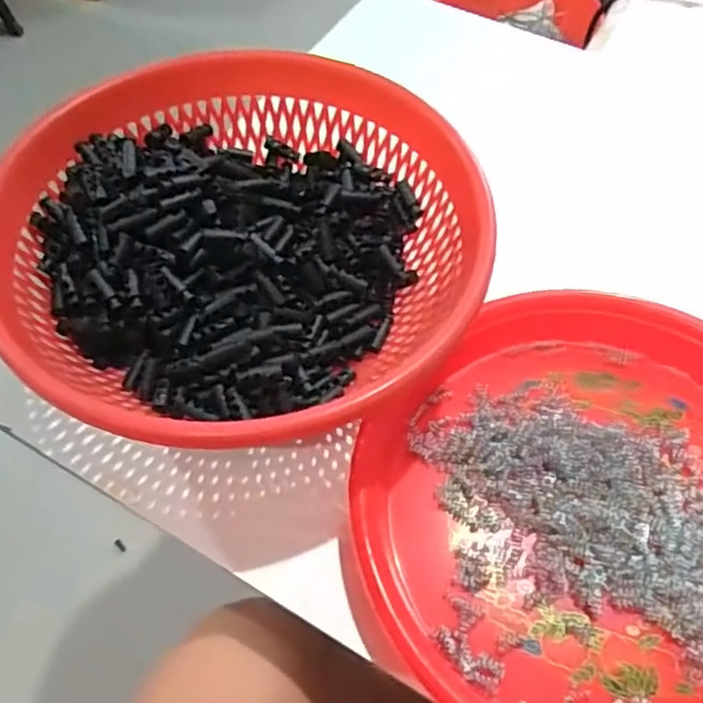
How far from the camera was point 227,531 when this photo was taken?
0.345m

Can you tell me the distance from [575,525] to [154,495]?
0.221m

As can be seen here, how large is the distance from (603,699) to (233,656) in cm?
19.0

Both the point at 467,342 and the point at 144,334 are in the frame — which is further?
the point at 467,342

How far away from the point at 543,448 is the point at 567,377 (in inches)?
2.21

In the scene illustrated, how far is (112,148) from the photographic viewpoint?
38.4cm

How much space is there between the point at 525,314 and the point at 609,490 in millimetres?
116

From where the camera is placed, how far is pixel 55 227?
36.6 centimetres

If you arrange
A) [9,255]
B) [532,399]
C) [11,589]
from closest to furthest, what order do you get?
1. [9,255]
2. [532,399]
3. [11,589]

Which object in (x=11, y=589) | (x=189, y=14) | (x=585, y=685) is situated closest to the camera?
(x=585, y=685)

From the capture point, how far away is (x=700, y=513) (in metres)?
0.338

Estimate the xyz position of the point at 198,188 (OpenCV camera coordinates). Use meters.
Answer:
(-0.085, -0.090, 0.370)

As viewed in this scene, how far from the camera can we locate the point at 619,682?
0.983 feet

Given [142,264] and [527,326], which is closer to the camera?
[142,264]

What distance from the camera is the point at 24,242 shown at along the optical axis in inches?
13.96

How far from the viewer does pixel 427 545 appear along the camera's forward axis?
333 mm

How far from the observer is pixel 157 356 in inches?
14.13

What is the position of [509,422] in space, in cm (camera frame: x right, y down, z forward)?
(8.8, 4.0, 36.7)

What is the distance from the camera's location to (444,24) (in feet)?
1.913

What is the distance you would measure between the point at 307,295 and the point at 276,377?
0.219ft

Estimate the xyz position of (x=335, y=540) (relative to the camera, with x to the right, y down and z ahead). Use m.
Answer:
(-0.009, 0.099, 0.342)

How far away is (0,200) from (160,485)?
168 mm
